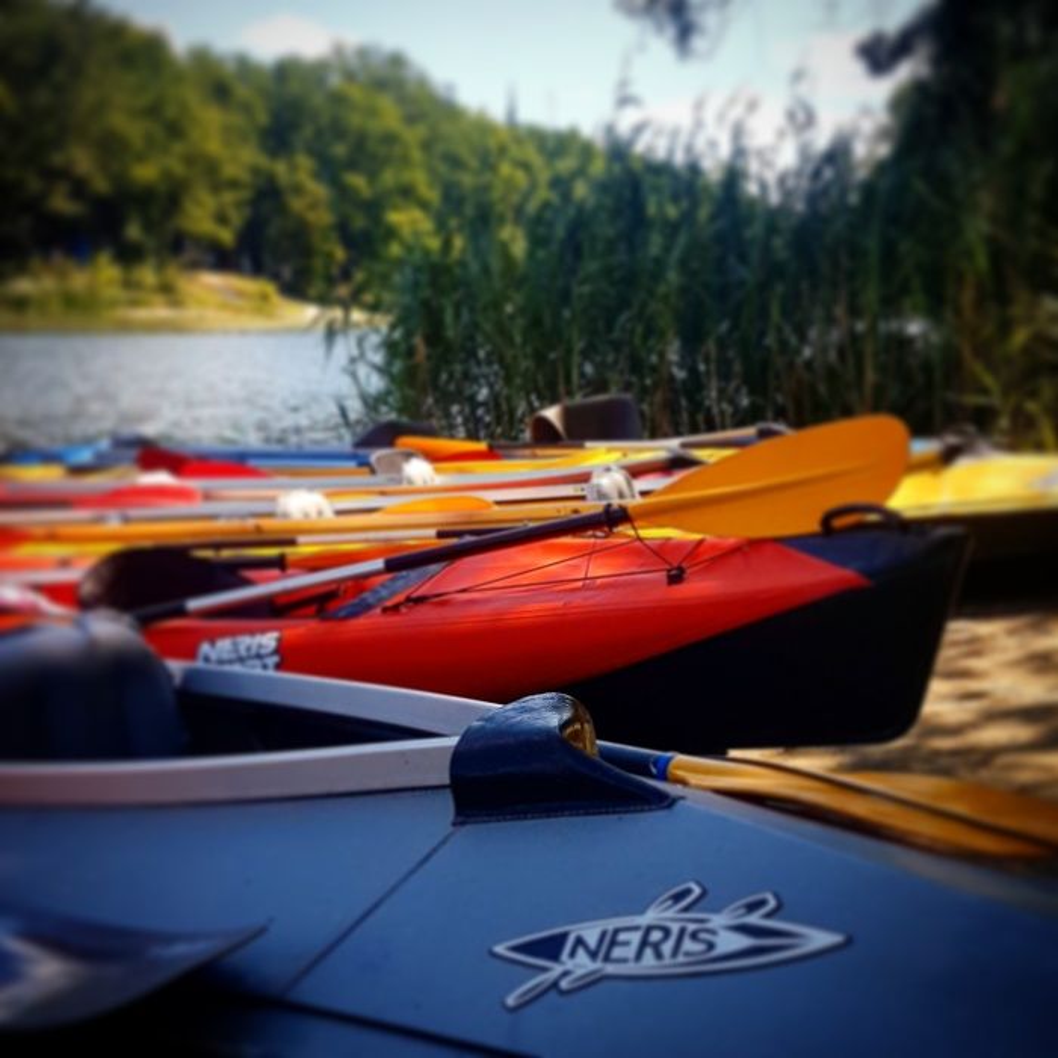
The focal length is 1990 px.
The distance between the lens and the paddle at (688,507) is 11 ft.
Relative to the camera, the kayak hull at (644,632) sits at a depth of 11 ft.
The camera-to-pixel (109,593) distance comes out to 13 ft.
